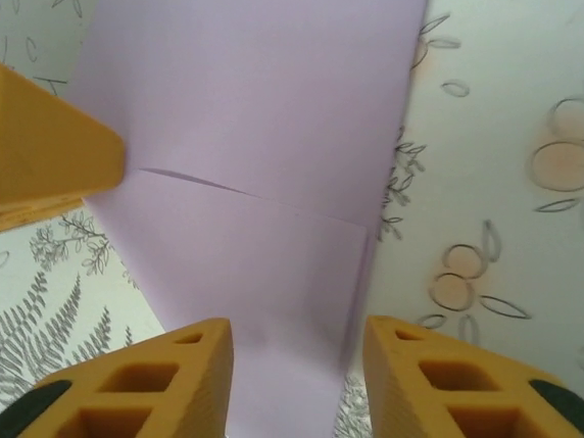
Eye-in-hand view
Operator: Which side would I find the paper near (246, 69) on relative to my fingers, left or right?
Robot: The answer is left.
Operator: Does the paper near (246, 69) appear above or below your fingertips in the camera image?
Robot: The paper near (246, 69) appears above the fingertips in the camera image.
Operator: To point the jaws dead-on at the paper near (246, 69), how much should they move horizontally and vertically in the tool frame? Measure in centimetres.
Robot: Go 2 cm to the left and 5 cm up.
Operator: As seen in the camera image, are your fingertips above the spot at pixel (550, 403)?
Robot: Yes.
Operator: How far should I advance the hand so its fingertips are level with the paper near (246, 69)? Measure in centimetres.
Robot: Roughly 5 cm.
